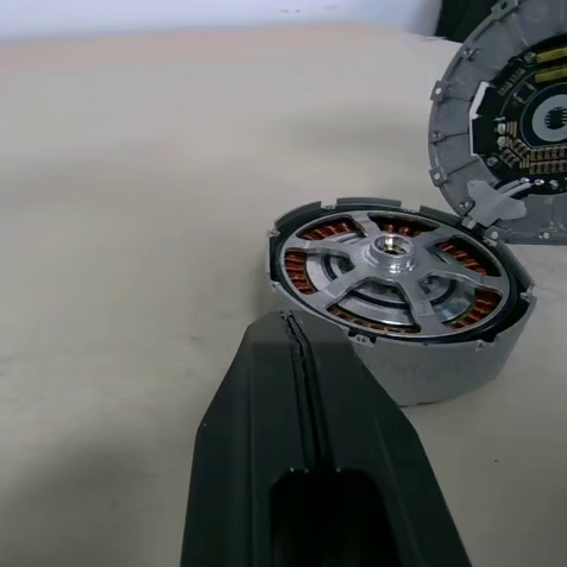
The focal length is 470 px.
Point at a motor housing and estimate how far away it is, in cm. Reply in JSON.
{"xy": [408, 345], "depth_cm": 13.0}
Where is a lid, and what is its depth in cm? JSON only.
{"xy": [539, 125], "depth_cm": 15.0}
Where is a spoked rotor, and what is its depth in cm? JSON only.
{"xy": [390, 268], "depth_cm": 15.4}
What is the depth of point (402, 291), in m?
0.148
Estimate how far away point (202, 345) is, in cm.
15.6
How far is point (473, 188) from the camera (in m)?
0.166
